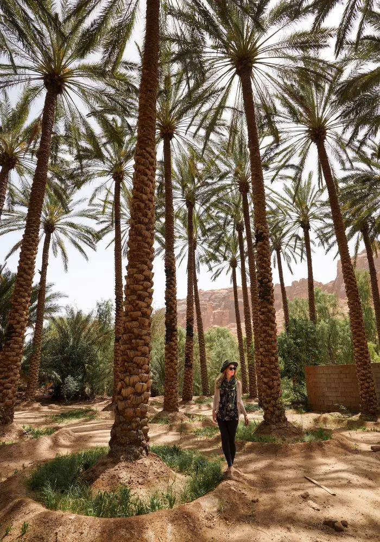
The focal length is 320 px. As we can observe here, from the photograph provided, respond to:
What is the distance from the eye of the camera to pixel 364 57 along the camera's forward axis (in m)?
12.4

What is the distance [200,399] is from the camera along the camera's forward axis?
19.4 meters

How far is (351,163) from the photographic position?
1590 cm

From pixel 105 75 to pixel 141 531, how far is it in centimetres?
1327

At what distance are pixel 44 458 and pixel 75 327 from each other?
18376 millimetres

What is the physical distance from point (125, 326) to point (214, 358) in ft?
122

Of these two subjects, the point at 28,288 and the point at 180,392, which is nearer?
the point at 28,288

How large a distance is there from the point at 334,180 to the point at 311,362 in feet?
30.8

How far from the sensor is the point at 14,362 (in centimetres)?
931

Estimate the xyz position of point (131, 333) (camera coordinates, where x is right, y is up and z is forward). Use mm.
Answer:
(-1004, -1069, 5508)

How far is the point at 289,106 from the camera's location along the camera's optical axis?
517 inches

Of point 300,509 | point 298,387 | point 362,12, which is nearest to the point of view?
point 300,509

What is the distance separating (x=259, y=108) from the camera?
45.4 ft

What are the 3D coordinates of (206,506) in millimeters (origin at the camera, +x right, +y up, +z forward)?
(198, -2918, 3961)

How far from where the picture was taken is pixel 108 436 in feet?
28.9

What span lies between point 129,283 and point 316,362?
586 inches

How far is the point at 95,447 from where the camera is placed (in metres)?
7.24

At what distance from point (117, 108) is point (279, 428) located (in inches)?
503

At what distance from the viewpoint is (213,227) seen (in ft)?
77.4

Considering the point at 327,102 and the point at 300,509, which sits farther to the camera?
the point at 327,102

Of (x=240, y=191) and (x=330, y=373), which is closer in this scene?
(x=330, y=373)

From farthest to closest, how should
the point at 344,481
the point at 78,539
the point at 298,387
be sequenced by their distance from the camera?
the point at 298,387, the point at 344,481, the point at 78,539

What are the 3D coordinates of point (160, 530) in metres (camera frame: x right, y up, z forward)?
(-0.30, -2.69, 3.32)
